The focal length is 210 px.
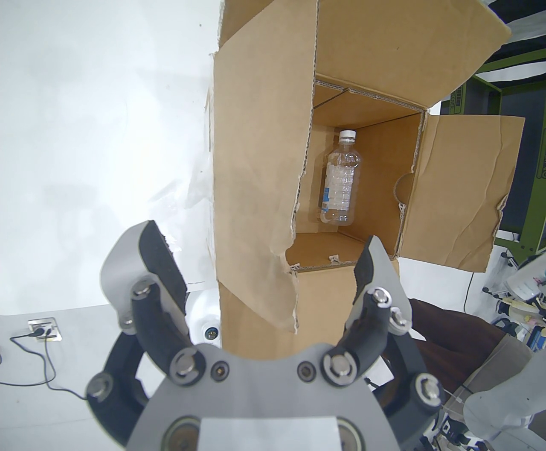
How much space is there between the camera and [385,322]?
73 millimetres

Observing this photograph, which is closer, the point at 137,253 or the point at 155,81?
the point at 137,253

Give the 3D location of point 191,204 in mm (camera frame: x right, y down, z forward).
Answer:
(-131, -42, 364)

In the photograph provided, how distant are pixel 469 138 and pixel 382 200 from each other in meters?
0.15

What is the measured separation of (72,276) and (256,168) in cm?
38.5

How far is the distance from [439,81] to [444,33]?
73mm

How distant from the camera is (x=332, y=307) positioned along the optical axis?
27.9cm

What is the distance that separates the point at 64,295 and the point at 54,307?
2.9 cm

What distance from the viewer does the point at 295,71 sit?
106mm

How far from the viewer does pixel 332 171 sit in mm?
394

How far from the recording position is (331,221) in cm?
41.8

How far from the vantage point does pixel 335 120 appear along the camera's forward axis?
0.36 metres

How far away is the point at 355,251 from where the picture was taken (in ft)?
1.15

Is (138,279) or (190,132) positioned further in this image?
(190,132)

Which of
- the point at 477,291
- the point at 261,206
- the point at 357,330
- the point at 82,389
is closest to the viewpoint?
the point at 357,330

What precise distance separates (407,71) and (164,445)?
1.130ft

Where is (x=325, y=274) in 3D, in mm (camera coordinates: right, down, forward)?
(84, 64, 283)

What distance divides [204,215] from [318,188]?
0.24 meters

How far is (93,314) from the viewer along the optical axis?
0.90 metres

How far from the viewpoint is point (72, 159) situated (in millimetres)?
289

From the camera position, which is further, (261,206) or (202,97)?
(202,97)

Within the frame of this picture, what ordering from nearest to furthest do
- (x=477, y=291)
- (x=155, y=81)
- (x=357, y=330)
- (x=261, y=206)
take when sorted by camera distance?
(x=357, y=330)
(x=261, y=206)
(x=155, y=81)
(x=477, y=291)

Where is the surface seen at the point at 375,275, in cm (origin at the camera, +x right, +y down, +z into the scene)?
(5.0, 2.1, 9.2)
